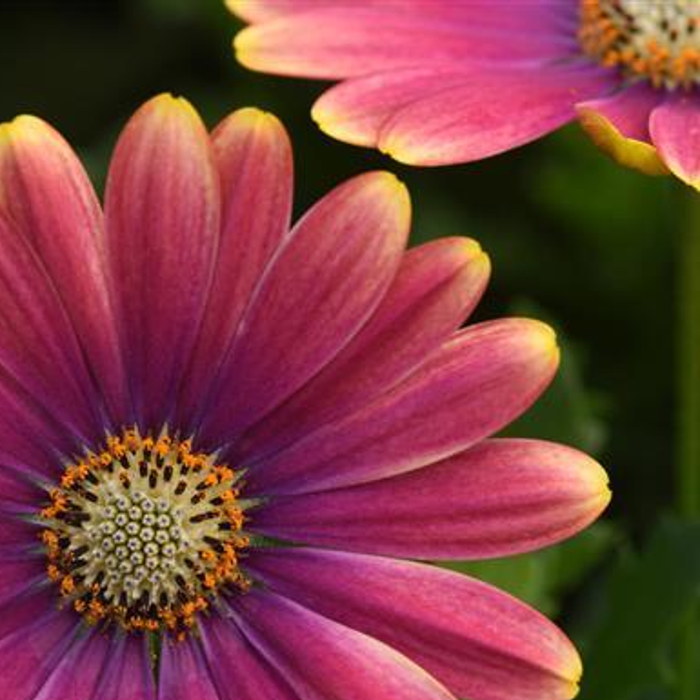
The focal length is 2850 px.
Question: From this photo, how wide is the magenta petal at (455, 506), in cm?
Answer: 0.7

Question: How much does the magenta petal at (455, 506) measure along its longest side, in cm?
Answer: 2.5

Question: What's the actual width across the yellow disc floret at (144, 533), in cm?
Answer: 1.6

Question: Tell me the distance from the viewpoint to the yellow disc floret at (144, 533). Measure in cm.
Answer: 22.4

